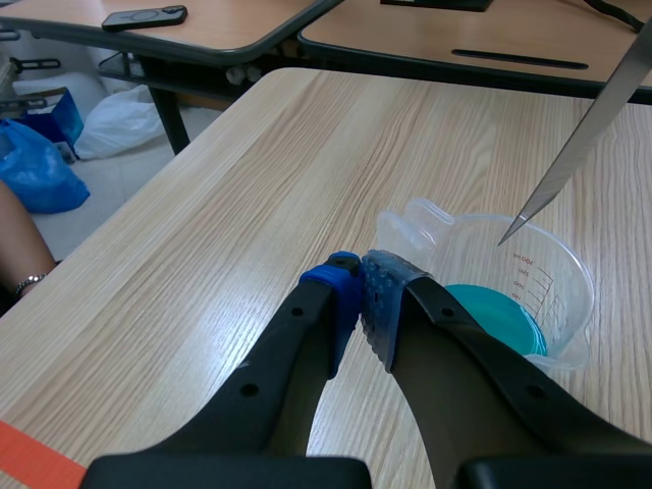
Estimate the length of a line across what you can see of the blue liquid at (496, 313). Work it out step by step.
True size ~ 6.5 cm
Edge pixels: (457, 284), (546, 351)
Size in the image = sqrt((546 - 457)**2 + (351 - 284)**2) = 111 px
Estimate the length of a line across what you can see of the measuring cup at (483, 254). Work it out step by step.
True size ~ 11.3 cm
Edge pixels: (415, 200), (583, 333)
Size in the image = sqrt((583 - 415)**2 + (333 - 200)**2) = 214 px
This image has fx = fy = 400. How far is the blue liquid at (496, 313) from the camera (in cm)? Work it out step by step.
Depth = focal length * true size / size in the image = 400 * 6.5 / 111 = 23.4 cm
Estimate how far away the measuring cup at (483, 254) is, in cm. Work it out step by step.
Depth = focal length * true size / size in the image = 400 * 11.3 / 214 = 21.1 cm
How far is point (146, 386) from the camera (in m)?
0.267
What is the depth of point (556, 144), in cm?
41.1
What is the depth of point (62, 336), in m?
0.298
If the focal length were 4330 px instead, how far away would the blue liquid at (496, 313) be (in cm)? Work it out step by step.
Depth = focal length * true size / size in the image = 4330 * 6.5 / 111 = 253.6 cm
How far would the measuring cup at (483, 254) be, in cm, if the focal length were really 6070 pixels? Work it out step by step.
Depth = focal length * true size / size in the image = 6070 * 11.3 / 214 = 320.5 cm
